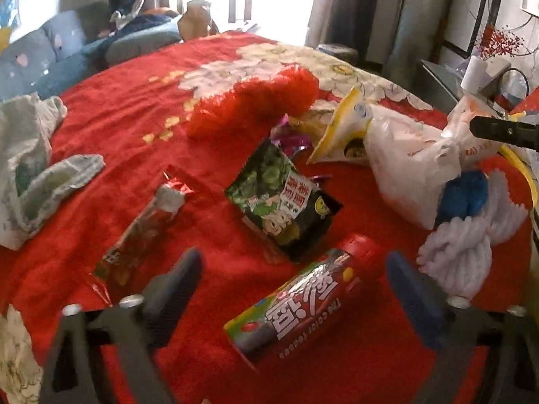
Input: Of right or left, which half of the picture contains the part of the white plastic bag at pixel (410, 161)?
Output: Right.
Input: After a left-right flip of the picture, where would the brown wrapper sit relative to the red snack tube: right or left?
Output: Right.
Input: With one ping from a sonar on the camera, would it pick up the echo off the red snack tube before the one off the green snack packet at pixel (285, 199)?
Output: Yes.
